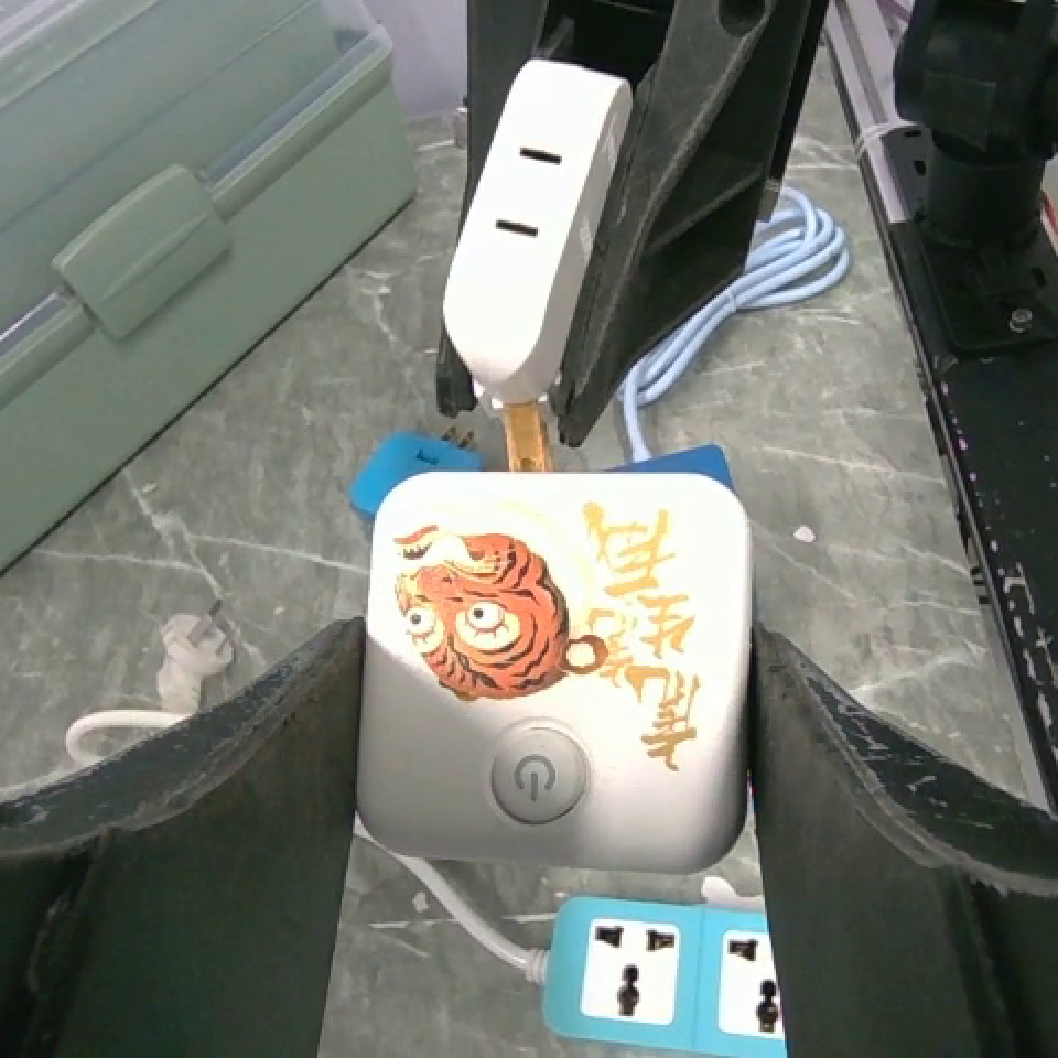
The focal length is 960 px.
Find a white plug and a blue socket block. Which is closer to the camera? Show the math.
White plug: pixel (538, 203), depth: about 15.0 cm
Blue socket block: pixel (402, 452), depth: about 52.8 cm
Comparison: 15.0 < 52.8
Closer: white plug
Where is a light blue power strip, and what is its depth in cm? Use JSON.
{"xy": [693, 946], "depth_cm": 34.6}
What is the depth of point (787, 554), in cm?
46.6
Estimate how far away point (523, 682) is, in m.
0.130
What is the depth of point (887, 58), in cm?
67.3
